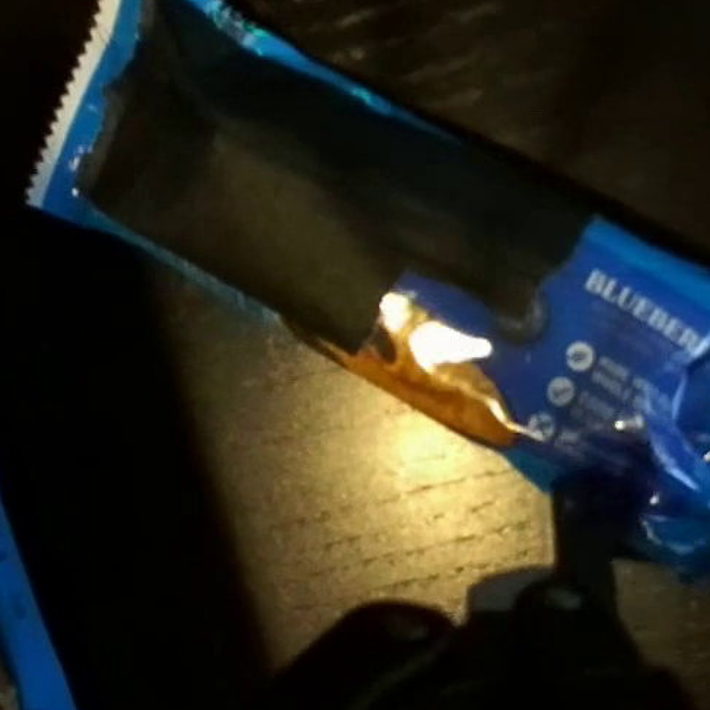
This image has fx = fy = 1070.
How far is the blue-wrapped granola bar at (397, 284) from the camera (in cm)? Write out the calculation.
True span ≈ 4.2 cm
Opposite edges: (352, 370), (473, 141)
Span in the image = sqrt((473 - 352)^2 + (370 - 141)^2) = 259 px
Distance = focal length * true span / span in the image = 1070 * 4.2 / 259 = 17.4 cm
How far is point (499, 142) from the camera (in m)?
0.18
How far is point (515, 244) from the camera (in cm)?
16.1
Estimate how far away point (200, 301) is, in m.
0.20
